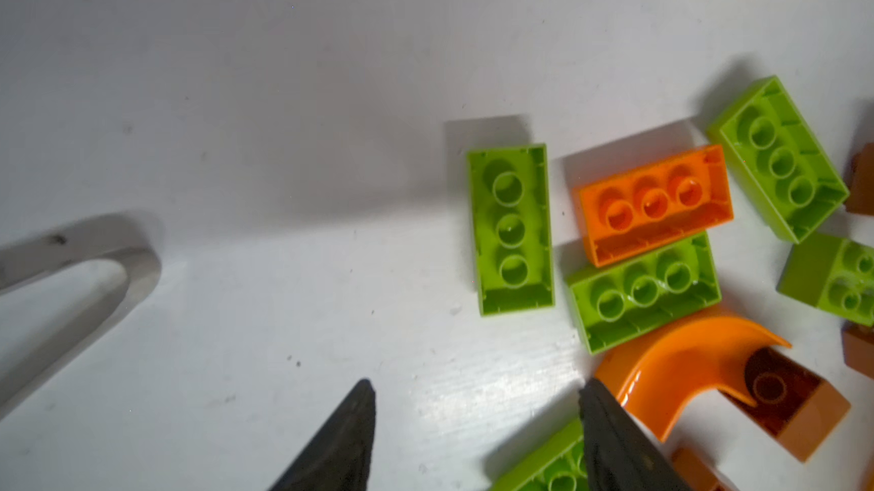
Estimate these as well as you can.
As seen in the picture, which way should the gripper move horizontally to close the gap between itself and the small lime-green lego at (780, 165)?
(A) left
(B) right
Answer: B
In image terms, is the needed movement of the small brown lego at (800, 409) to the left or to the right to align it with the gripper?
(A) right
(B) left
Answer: B
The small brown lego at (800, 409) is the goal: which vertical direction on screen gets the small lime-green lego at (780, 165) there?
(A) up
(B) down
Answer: B
